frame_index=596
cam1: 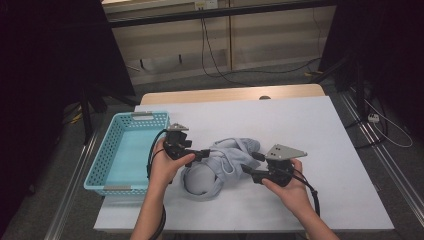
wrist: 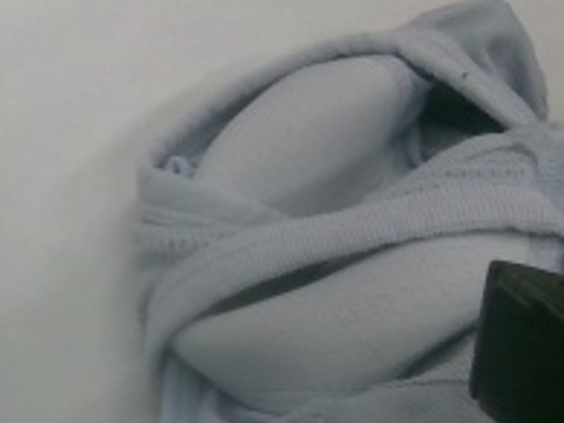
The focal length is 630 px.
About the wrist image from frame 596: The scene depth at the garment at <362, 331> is 121 millimeters.
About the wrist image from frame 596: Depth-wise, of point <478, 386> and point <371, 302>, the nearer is point <478, 386>.
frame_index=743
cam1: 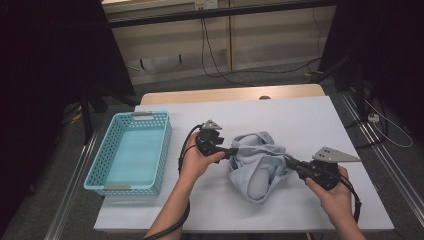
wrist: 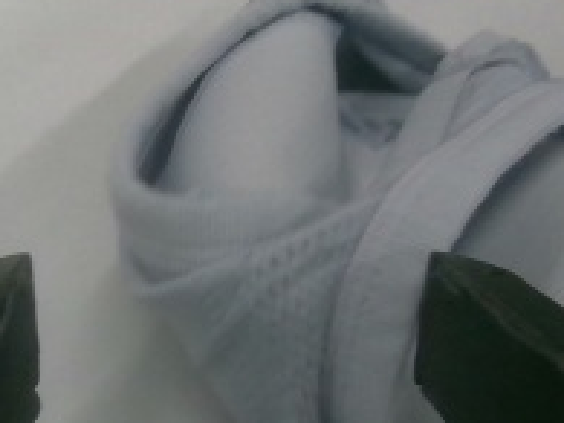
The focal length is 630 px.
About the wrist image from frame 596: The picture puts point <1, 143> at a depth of 193 millimeters.
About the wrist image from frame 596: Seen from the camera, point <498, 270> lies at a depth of 90 millimeters.
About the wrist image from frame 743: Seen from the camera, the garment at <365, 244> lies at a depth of 109 millimeters.
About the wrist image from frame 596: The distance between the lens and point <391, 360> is 120 millimeters.
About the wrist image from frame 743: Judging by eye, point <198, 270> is 108 millimeters from the camera.
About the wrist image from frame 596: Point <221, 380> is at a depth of 137 millimeters.
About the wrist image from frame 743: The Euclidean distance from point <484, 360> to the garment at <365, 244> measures 30 millimeters.
